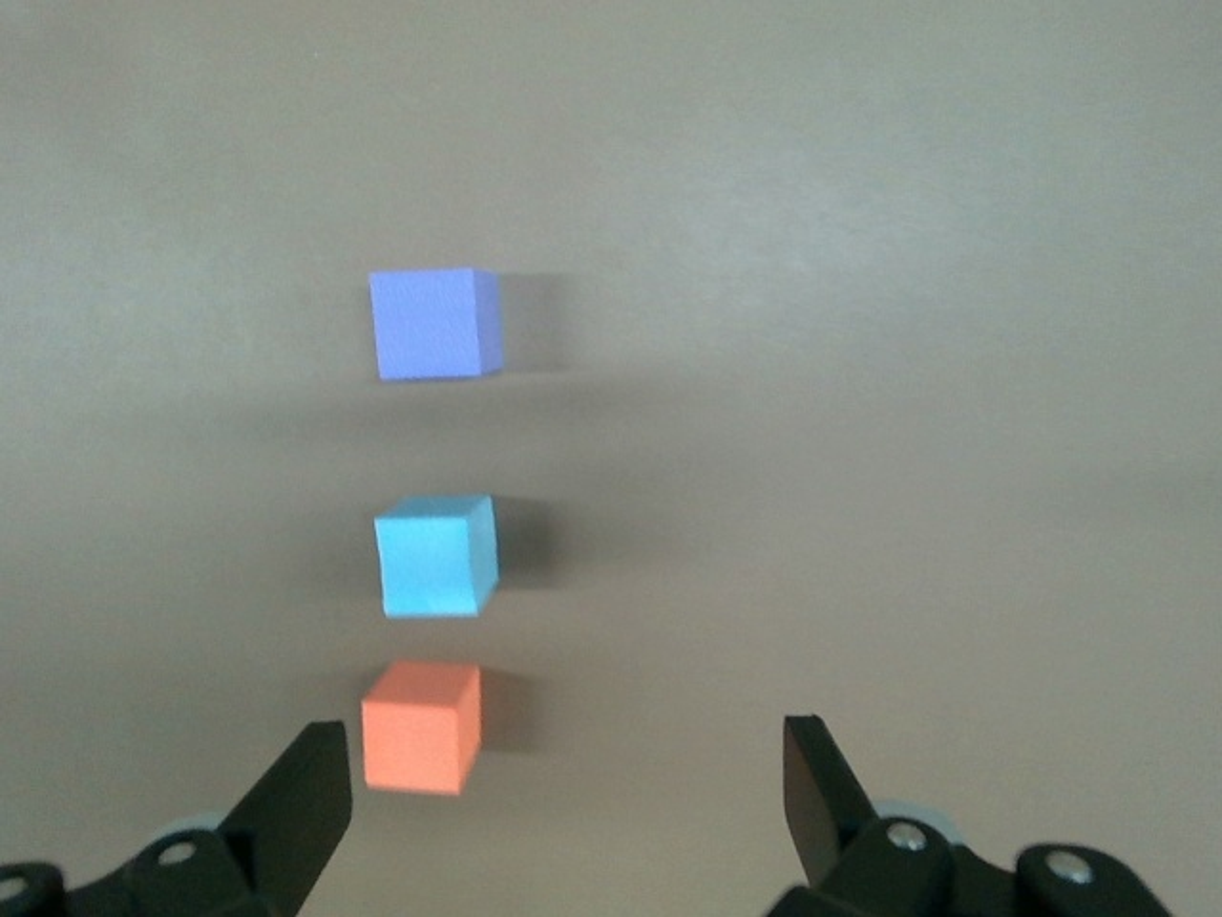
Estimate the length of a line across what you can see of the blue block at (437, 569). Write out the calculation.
Real size ≈ 7.3 cm
Opposite edges: (434, 498), (439, 615)
Size in the image = √((439 − 434)² + (615 − 498)²) = 117 px
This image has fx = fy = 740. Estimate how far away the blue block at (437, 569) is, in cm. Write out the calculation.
Depth = focal length × real size ÷ size in the image = 740 × 7.3 ÷ 117 = 46.2 cm
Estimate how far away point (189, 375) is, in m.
0.491
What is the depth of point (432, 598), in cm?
44.7
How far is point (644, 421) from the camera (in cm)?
47.8
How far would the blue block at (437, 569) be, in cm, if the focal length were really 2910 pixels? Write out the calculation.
Depth = focal length × real size ÷ size in the image = 2910 × 7.3 ÷ 117 = 181.6 cm
